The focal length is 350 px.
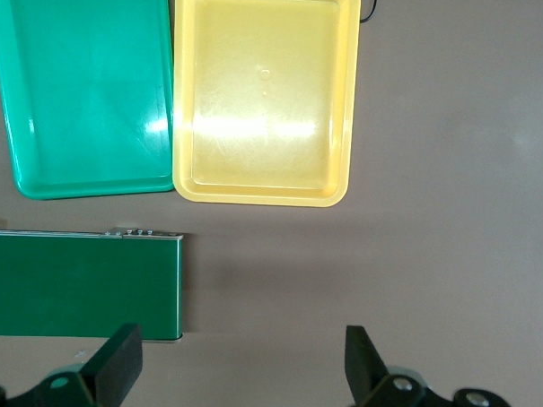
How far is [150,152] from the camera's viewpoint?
0.540m

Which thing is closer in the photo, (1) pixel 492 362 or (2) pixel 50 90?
(2) pixel 50 90

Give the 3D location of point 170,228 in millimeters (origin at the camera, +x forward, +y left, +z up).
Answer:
(555, 162, -40)

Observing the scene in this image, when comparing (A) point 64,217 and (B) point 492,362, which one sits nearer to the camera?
(A) point 64,217

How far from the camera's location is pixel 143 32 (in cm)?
51.9

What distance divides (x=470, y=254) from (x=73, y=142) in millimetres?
666

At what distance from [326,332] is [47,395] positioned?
21.04 inches

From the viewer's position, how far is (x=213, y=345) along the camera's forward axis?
1.899 ft

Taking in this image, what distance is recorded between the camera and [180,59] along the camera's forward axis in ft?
1.637

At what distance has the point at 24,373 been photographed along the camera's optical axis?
1.880 feet

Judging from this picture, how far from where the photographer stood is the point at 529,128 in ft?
1.819

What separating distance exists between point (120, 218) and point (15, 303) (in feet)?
0.605

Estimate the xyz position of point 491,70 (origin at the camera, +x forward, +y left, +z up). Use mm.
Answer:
(542, -345, 209)

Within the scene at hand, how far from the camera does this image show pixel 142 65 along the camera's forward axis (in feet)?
1.720

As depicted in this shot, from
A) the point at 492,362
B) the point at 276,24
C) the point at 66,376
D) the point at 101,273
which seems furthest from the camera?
the point at 492,362

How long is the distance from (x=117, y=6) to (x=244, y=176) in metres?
0.314

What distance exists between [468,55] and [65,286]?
2.287 feet

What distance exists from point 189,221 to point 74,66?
0.292 metres

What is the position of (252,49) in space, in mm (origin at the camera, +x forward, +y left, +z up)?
(527, 29, 233)

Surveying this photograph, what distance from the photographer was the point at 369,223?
1.849ft

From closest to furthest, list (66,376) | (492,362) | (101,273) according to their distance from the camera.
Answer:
(66,376) → (101,273) → (492,362)

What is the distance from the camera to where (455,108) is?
21.53 inches
